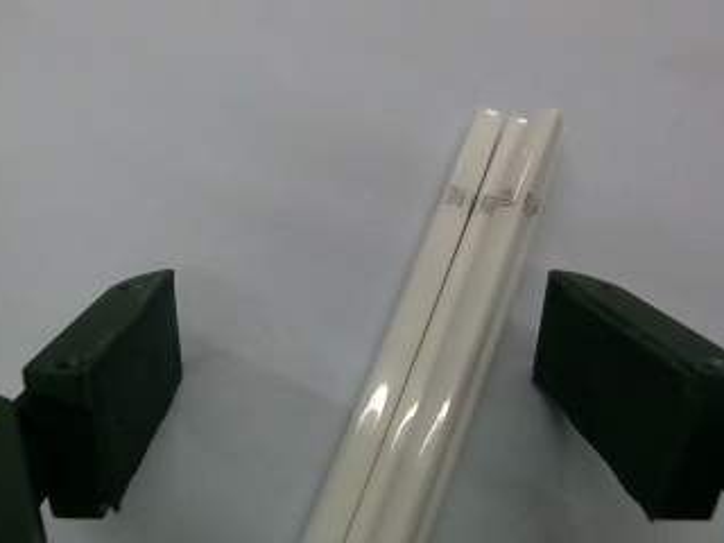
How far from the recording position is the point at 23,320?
102 millimetres

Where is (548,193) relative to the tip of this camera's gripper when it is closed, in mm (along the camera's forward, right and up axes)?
(18, 49, 26)

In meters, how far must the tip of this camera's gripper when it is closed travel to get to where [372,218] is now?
0.02

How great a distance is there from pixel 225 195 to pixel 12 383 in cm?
6.3

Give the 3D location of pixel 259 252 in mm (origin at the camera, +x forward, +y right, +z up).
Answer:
(115, -24, 5)

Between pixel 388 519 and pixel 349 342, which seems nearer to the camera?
pixel 388 519

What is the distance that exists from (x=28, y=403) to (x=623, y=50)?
18.1cm

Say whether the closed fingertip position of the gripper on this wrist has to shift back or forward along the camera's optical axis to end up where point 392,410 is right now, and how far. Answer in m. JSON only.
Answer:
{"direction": "back", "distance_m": 0.018}

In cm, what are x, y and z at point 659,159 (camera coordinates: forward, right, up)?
(13.9, 7.9, 3.0)

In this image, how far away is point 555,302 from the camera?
0.285 feet

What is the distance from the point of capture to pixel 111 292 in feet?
0.25

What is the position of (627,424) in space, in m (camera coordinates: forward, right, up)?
(0.072, 0.037, -0.021)

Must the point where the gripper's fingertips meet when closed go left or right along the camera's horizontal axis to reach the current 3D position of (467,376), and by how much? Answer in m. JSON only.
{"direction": "right", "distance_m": 0.021}

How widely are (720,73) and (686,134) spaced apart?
0.03 meters

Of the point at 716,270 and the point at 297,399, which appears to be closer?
the point at 297,399

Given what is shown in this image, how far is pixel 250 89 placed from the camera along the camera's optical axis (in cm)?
14.0

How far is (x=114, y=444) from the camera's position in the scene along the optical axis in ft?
0.21

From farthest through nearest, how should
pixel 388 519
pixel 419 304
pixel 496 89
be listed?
pixel 496 89, pixel 419 304, pixel 388 519

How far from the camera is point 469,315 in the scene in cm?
10.1

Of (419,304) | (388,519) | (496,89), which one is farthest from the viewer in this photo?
(496,89)

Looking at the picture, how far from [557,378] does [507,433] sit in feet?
0.07

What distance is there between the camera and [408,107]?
0.14 metres

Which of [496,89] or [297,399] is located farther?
[496,89]

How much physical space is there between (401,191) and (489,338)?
45 millimetres

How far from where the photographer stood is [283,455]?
9.4 cm

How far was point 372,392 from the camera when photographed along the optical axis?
0.10m
